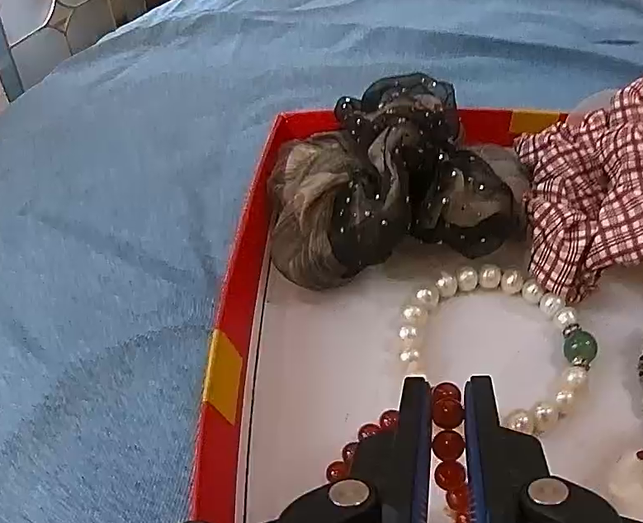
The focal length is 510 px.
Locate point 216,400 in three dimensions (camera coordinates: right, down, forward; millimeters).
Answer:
(-32, 40, 144)

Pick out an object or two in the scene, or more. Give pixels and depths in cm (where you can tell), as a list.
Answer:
- red-rimmed white tray [221, 368]: 15.1 cm
- red bead bracelet [448, 443]
- pearl bracelet [494, 335]
- grey-black scrunchie [386, 178]: 16.3 cm

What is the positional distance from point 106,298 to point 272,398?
9.3cm

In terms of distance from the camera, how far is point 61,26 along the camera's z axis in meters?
0.706

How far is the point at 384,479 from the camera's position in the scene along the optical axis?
8.4cm

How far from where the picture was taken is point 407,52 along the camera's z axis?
0.344 metres

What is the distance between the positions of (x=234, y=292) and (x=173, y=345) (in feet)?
0.130

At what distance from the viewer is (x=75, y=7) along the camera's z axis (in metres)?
0.713

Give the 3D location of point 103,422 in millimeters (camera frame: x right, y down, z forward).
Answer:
(-83, 57, 169)

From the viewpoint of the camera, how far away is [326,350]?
0.175 meters

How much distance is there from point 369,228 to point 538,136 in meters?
0.082

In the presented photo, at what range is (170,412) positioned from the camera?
169 mm

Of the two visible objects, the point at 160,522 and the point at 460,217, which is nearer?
the point at 160,522

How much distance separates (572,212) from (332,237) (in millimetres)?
84

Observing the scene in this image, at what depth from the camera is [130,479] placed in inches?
6.04

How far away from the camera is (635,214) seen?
0.463 ft

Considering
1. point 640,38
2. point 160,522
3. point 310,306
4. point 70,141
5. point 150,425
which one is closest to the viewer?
point 160,522

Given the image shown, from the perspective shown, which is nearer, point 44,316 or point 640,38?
point 44,316
